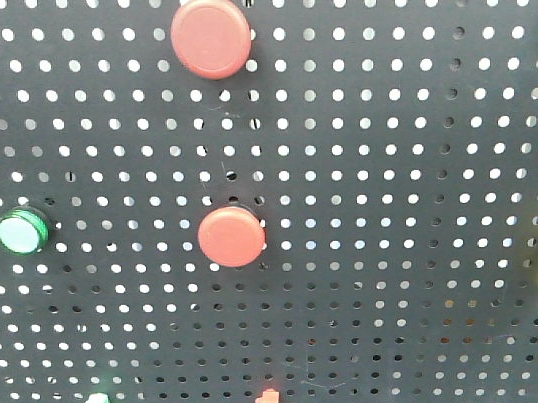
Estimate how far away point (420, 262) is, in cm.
32.2
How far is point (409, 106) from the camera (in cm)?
27.8
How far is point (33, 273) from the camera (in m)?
0.323
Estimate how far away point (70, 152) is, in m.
0.289
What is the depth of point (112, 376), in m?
0.363
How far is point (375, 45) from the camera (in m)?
0.264
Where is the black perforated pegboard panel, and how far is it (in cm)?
(410, 170), 29.4 cm
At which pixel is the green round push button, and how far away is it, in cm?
(19, 231), 29.5 cm
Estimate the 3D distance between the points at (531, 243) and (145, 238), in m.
0.249
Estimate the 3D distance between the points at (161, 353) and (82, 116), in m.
0.170
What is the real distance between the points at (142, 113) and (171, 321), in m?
0.142
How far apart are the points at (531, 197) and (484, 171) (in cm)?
3.7
